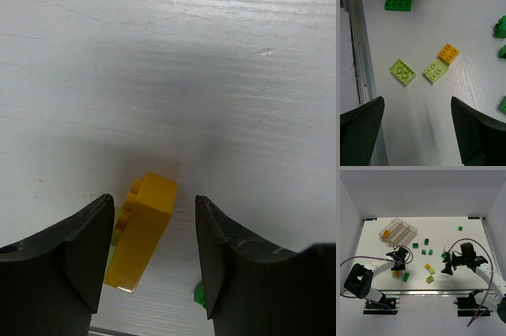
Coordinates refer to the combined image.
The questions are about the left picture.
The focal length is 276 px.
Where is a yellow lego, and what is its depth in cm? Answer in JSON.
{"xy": [144, 232], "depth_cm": 13.9}
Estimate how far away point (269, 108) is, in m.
0.135
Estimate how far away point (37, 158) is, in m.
0.166
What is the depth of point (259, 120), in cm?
13.8
